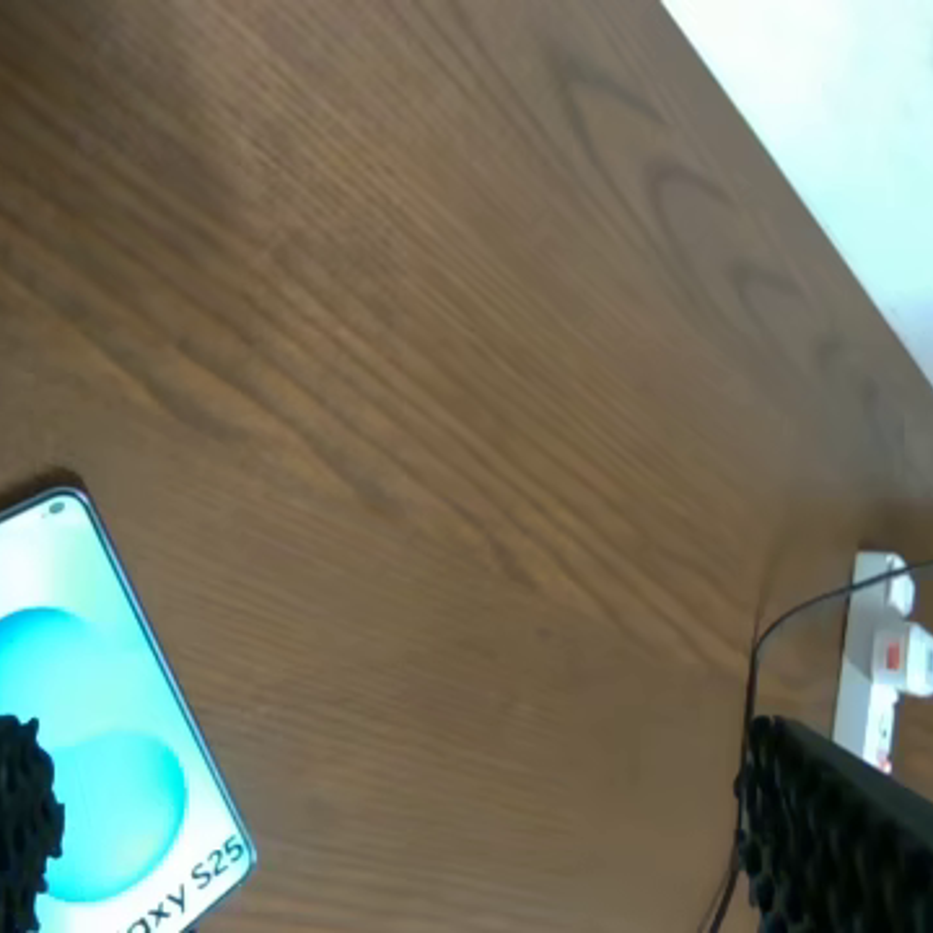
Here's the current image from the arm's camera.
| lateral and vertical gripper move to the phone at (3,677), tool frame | 4.4 inches left / 3.2 inches down |
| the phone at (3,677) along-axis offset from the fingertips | 4.4 inches |
